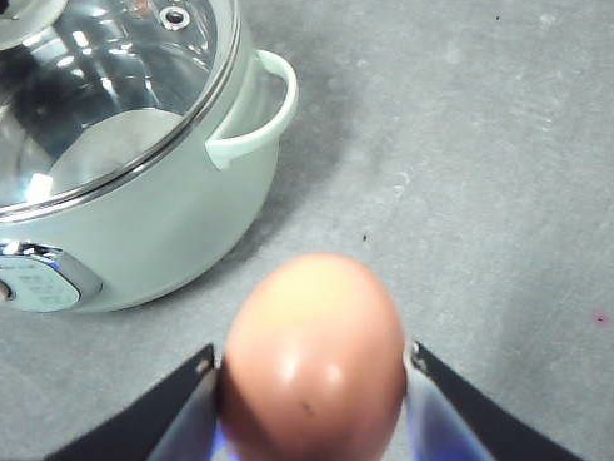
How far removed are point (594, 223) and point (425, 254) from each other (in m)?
0.116

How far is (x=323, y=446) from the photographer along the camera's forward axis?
0.107 metres

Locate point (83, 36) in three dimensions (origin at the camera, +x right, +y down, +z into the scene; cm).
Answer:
(-15.4, -13.3, 39.6)

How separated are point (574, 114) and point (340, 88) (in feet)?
0.600

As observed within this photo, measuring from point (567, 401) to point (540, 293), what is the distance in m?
0.069

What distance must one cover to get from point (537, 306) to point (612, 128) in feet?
0.519

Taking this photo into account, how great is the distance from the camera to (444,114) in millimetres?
448

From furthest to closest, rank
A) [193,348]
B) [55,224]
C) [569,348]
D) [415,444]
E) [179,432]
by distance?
[193,348], [569,348], [55,224], [415,444], [179,432]

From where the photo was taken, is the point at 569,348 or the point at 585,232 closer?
the point at 569,348

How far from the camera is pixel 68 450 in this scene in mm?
83

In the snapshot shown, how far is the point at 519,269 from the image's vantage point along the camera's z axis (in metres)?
0.375

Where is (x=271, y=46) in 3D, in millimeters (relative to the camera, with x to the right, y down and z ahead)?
(-31, -163, 508)

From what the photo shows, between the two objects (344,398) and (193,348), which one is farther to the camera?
(193,348)

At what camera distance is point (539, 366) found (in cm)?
34.3

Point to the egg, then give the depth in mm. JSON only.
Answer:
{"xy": [313, 377], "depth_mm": 108}

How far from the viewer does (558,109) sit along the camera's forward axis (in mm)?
435

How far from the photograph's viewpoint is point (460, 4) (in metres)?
0.505

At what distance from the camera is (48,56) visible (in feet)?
1.360
